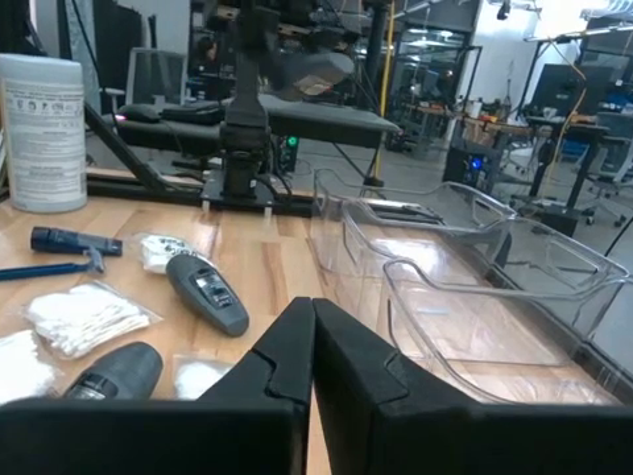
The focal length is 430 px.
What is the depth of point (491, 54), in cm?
522.3
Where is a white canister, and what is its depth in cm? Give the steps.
Position in the image: (41, 87)
Edges: (38, 57), (51, 211)
Size in the image = sqrt((51 - 38)^2 + (211 - 57)^2) = 155 px
Physical size: about 20.9 cm
Distance = focal length * physical size / size in the image = 430 * 20.9 / 155 = 58.0 cm
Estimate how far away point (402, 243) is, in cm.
71.0
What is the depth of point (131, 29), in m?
4.589
